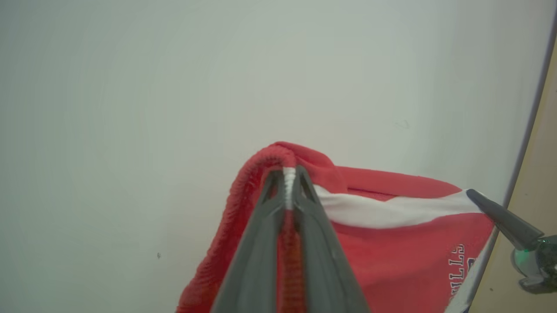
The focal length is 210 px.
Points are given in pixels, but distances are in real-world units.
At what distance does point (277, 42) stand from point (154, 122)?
21.7cm

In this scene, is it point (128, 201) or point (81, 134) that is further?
point (128, 201)

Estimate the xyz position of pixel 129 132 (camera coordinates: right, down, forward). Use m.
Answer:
(-0.178, -0.039, 0.247)

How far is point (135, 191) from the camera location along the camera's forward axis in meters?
0.258

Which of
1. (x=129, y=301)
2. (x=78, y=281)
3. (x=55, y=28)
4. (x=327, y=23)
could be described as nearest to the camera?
(x=55, y=28)

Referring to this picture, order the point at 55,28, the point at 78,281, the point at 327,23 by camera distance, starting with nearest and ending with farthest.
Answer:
1. the point at 55,28
2. the point at 78,281
3. the point at 327,23

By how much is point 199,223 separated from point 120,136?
0.150 m

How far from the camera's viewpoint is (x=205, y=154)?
0.296m

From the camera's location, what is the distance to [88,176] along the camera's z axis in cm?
23.2

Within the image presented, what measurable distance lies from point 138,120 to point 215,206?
150mm

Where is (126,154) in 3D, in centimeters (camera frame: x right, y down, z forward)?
(-18.3, -1.4, 24.8)

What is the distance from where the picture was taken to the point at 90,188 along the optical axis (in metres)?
0.234

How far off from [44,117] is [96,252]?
0.527ft

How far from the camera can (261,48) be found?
0.316 m

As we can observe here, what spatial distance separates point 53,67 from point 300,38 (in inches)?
13.22

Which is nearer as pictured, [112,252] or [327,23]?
[112,252]

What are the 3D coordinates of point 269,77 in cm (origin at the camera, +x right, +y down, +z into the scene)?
(-1.7, -13.7, 32.9)

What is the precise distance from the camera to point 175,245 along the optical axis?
0.953 ft

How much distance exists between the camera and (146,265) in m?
0.275

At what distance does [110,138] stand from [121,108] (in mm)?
36

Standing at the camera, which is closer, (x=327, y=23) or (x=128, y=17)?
(x=128, y=17)

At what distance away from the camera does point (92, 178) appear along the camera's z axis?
23.4cm

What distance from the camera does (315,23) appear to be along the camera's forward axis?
38.4 centimetres
